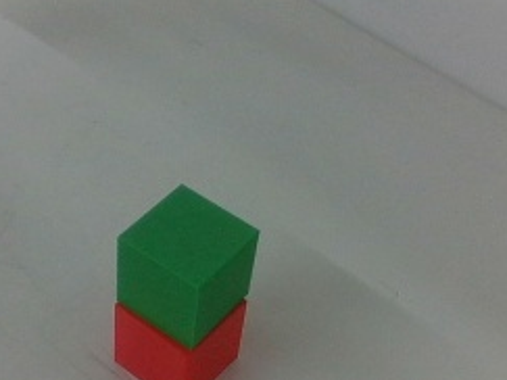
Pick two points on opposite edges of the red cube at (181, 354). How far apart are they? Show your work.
True size ≈ 6.6 cm
Edges: (115, 356), (236, 354)
Size in the image = √((236 - 115)² + (356 - 354)²) = 121 px
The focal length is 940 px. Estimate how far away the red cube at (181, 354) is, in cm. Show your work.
Distance from the camera = focal length × true size / size in the image = 940 × 6.6 / 121 = 51.3 cm
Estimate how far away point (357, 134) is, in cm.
67.8
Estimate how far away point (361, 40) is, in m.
0.76
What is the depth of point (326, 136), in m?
0.67
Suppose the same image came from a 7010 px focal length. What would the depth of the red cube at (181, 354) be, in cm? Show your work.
Distance from the camera = focal length × true size / size in the image = 7010 × 6.6 / 121 = 382.4 cm
